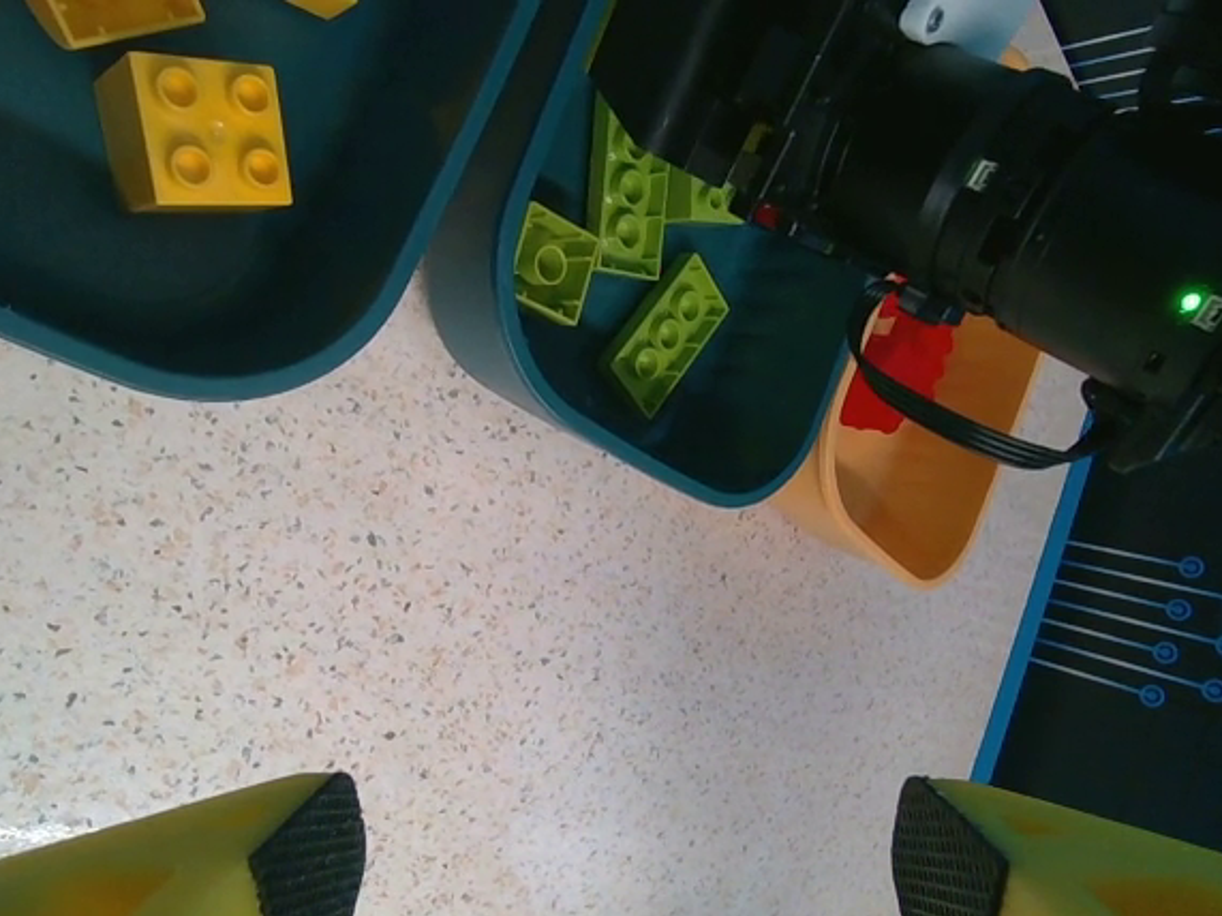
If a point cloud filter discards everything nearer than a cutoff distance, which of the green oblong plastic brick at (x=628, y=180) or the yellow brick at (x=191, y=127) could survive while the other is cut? the green oblong plastic brick
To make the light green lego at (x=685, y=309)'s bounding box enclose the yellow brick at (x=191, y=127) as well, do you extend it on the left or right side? left
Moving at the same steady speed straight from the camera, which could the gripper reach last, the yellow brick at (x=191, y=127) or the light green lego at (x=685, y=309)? the light green lego
